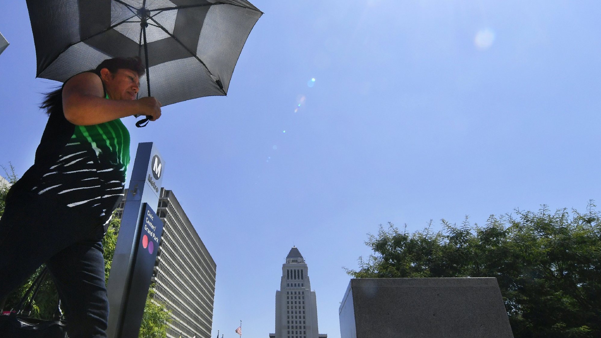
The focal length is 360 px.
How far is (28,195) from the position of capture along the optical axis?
4.54ft

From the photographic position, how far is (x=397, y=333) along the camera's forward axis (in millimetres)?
3522

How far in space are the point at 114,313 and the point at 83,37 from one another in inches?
86.1

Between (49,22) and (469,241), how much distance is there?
3247 centimetres

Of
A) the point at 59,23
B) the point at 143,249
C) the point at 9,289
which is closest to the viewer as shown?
the point at 9,289

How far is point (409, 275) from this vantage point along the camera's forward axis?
1095 inches

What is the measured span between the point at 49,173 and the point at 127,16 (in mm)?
1524

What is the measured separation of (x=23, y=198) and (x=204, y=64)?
1.63 m

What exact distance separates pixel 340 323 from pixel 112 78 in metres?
4.44

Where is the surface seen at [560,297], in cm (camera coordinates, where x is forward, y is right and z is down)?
(2391, 1665, 816)

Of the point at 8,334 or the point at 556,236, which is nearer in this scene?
the point at 8,334

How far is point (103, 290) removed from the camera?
1586 millimetres

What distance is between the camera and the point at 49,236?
4.49 feet

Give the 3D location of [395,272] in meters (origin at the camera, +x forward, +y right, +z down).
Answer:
(27.72, 7.14, 7.77)

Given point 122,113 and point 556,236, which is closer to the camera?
point 122,113

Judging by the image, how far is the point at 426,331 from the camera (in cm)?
355

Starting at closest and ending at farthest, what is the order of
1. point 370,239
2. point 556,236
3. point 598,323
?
point 598,323, point 556,236, point 370,239

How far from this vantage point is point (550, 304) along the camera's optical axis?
22.7 meters

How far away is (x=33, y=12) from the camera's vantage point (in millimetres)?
2205

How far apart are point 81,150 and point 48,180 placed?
18cm

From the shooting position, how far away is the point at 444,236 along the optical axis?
31.6 m

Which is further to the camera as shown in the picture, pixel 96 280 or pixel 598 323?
pixel 598 323

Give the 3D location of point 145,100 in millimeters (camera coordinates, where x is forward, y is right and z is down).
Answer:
(1556, -698, -310)
